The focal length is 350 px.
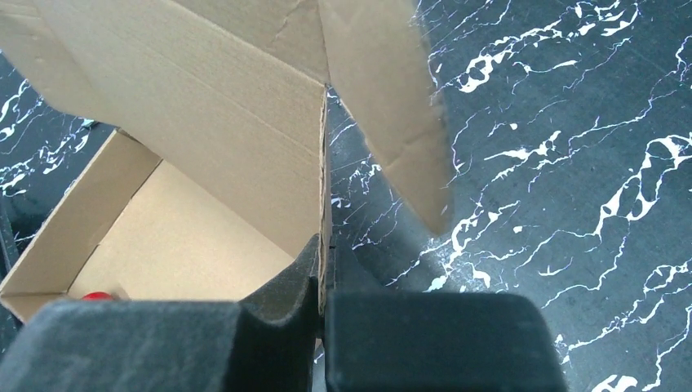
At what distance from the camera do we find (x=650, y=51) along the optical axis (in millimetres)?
292

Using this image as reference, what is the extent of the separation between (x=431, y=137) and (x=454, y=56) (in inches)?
3.39

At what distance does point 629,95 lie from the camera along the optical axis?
287 millimetres

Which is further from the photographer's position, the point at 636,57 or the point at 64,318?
the point at 636,57

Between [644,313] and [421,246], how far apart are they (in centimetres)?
16.1

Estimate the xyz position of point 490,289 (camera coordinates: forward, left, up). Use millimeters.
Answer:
(277, -113, -70)

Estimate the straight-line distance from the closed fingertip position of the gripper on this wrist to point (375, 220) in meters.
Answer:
0.171

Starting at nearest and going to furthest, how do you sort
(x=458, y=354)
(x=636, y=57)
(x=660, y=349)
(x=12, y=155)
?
(x=458, y=354)
(x=660, y=349)
(x=636, y=57)
(x=12, y=155)

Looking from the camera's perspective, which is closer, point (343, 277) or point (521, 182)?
point (343, 277)

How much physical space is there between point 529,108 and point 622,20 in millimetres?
112

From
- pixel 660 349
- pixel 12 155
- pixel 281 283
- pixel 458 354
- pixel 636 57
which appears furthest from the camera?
pixel 12 155

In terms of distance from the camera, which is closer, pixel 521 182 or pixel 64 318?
pixel 64 318

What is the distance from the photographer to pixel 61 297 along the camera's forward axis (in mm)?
370

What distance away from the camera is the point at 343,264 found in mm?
105

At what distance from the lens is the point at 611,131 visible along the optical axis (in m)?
0.284

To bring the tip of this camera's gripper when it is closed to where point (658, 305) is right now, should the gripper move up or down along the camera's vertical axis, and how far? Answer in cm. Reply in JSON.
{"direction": "down", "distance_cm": 5.6}

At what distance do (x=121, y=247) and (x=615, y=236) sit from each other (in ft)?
1.500

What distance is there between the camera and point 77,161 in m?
0.442

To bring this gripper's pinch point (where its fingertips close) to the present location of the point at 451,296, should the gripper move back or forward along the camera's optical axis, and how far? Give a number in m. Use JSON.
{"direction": "back", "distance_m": 0.116}

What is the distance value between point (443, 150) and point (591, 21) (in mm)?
174

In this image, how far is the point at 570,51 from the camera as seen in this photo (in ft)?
1.017

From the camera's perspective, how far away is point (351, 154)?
34.1cm

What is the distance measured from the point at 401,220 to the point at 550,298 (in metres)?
0.129

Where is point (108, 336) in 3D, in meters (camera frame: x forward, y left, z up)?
(0.031, 0.021, -0.012)

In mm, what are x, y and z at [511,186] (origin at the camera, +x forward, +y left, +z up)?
(293, -137, 11)

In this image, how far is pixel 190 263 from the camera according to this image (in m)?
0.350

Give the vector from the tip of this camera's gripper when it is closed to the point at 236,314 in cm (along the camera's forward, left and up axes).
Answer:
(-11.6, 0.3, 0.7)
